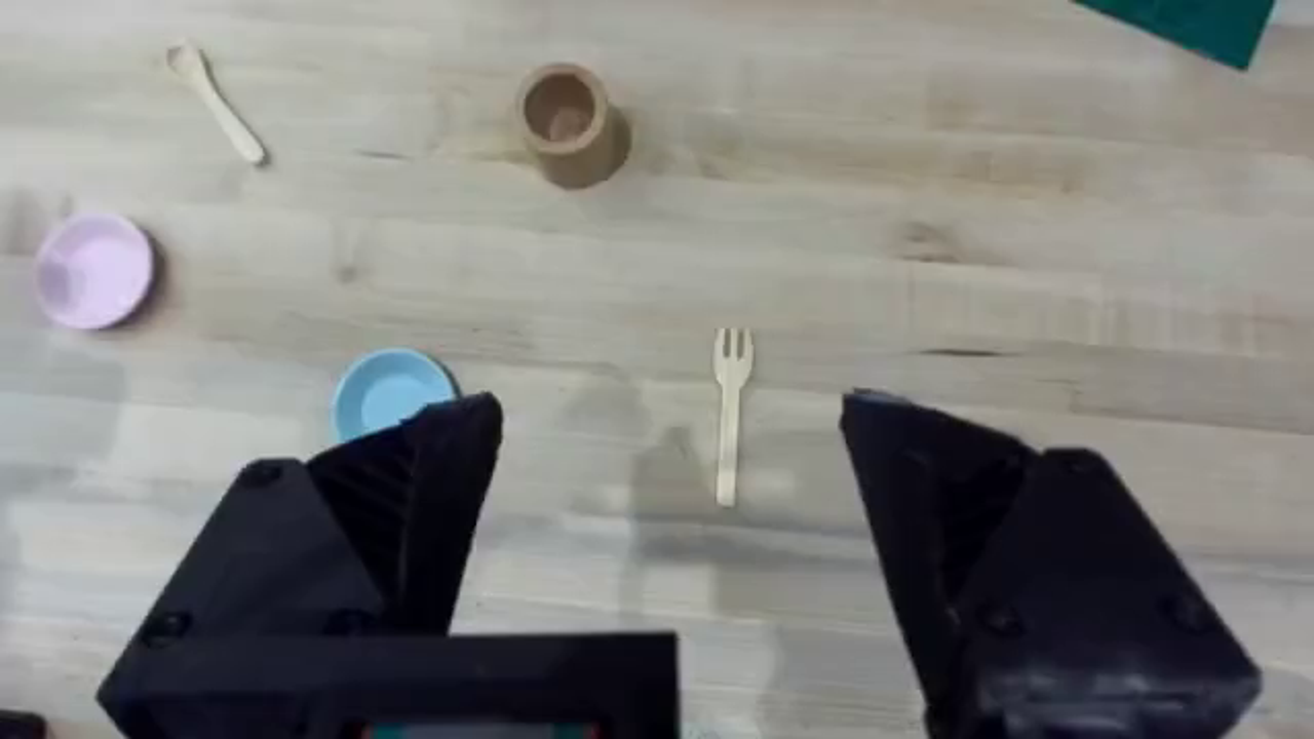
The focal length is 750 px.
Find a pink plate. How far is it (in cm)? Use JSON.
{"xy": [93, 269], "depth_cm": 50.1}
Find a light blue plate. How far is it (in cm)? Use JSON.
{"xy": [391, 391], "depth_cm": 48.5}
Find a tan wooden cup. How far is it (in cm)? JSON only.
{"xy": [563, 122], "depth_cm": 48.6}
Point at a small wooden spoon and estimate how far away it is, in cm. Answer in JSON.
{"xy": [216, 99], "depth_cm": 51.9}
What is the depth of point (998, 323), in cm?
48.3
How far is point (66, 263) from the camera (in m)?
0.501
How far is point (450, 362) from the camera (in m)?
0.490
